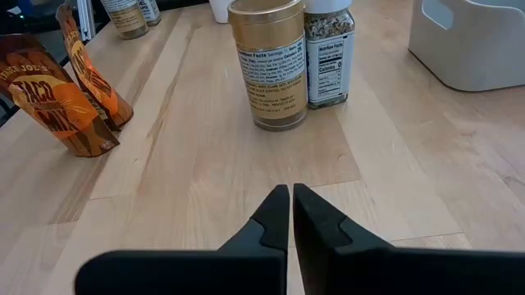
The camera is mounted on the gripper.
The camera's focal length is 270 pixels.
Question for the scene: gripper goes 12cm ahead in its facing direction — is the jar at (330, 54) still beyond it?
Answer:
Yes
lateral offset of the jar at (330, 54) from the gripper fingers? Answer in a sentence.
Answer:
To be in line with the jar at (330, 54), the fingertips should slide 4.8cm right.
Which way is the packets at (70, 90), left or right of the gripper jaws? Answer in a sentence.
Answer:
To grasp the packets at (70, 90), the jaws have to slide left.
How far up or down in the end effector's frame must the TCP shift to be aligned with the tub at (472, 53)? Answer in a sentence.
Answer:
The up/down move of the end effector in its own frame that lines it up with the tub at (472, 53) is 5.3cm up.
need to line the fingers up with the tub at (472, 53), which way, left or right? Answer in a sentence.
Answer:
Relative to the end effector, the tub at (472, 53) falls on the right.
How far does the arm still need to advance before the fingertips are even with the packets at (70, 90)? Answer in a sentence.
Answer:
To be level with the packets at (70, 90), the gripper must still advance 13.9cm.
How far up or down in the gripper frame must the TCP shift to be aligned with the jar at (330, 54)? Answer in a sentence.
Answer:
From the hand camera's perspective, the jar at (330, 54) is offset from the gripper centerline by 5.1cm up.
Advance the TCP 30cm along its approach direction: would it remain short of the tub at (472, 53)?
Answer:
No
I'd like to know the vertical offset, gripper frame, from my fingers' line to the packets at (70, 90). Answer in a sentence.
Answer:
From the hand camera's perspective, the packets at (70, 90) are offset from the gripper centerline by 2.2cm up.
